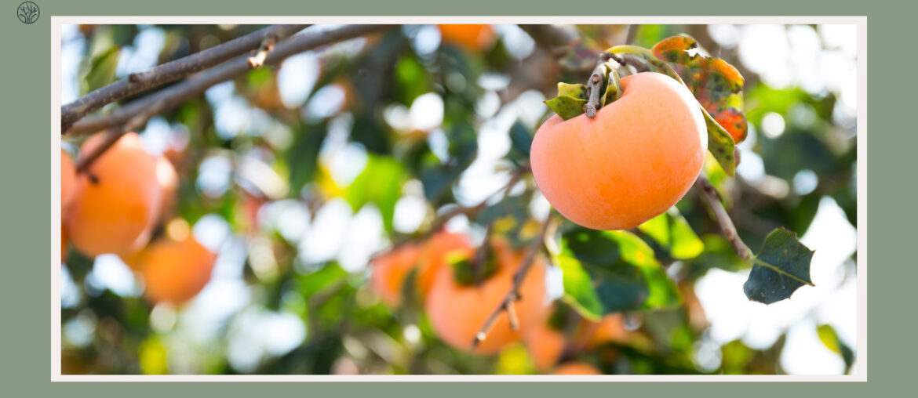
Along the viewing direction, how far away is the spot at 763,129 in m? Answer in a sentence. Answer: I'd say 0.848 meters.
The leaf with brown spots at 715,128 closer than 1 meter to the lens? Return a boolean. Answer: True
What depth would a depth sensor at the camera report for the ripe orange persimmon at 622,155 in m? Tell me briefly. Answer: 0.466 meters from the camera.
Determine whether the spot at 809,211 is positioned farther from the camera than the green leaf at 613,273. Return a boolean. Answer: True
Length of the straight line joining the ripe orange persimmon at 622,155 and the green leaf at 613,273 in m? Answer in a sentence. Answer: They're about 0.190 meters apart.
Please tell me the depth of the spot at 565,178 as seen from the camera. I need it in m. Tell me briefly. Answer: Close to 0.476 meters.
What is the distance between the camera and the spot at 204,145 in m? Tell me briefly. Answer: About 0.926 meters from the camera.
